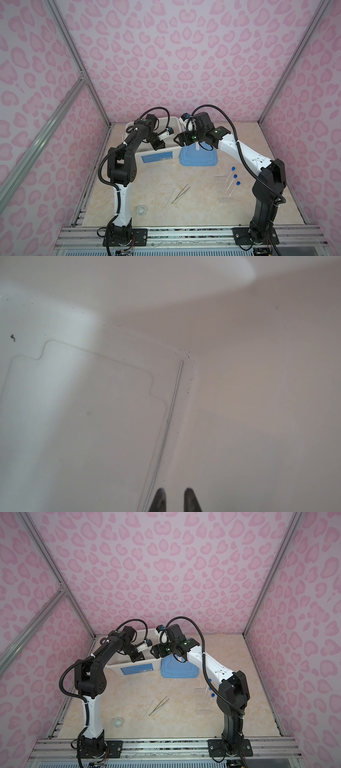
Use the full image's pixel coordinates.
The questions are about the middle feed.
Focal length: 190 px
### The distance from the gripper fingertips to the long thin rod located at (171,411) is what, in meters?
0.094 m.

